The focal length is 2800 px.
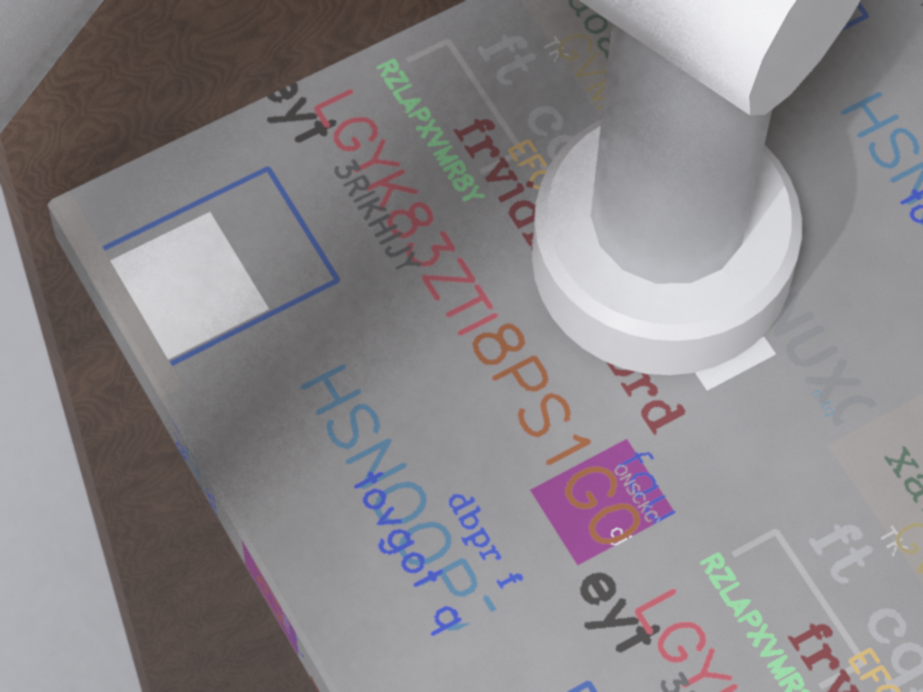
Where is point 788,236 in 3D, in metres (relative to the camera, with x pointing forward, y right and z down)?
(0.952, 0.111, -0.037)

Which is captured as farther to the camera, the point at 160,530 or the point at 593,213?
the point at 160,530

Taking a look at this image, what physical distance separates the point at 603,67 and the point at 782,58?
0.234 m

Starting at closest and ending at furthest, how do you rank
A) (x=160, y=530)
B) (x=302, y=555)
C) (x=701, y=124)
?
1. (x=701, y=124)
2. (x=302, y=555)
3. (x=160, y=530)

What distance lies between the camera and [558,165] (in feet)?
3.163

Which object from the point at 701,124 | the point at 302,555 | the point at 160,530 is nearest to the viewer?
the point at 701,124

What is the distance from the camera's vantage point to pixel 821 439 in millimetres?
958

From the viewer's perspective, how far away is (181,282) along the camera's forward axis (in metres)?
0.981

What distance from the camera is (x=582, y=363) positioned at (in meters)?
0.969

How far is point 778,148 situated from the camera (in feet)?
3.306

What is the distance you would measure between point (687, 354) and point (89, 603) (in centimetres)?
86.9

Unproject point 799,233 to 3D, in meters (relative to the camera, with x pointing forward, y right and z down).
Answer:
(0.956, 0.115, -0.038)

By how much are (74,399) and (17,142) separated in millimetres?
204

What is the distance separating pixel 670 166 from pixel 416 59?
177mm

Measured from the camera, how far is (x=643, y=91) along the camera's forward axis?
2.768ft

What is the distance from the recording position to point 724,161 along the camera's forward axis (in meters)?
0.873

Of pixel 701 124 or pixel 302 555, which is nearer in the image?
pixel 701 124

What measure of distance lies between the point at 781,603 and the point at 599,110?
198 millimetres

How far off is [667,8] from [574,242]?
0.579 feet

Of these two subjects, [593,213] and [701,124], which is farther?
[593,213]

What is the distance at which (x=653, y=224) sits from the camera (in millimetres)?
909

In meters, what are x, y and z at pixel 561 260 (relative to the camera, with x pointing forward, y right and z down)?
(0.947, 0.034, -0.029)

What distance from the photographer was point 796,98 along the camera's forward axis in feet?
3.336
